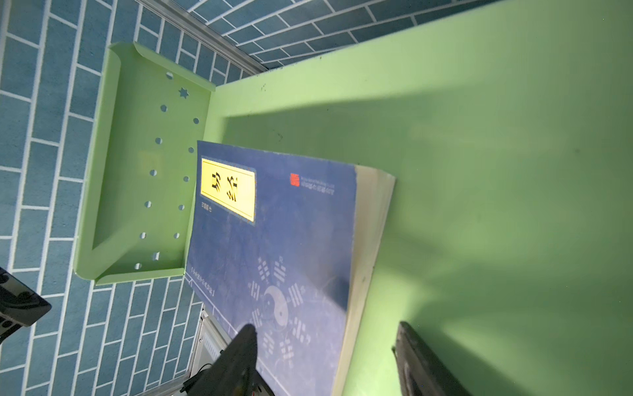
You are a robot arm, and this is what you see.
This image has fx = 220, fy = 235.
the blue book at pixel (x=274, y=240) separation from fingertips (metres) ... 0.054
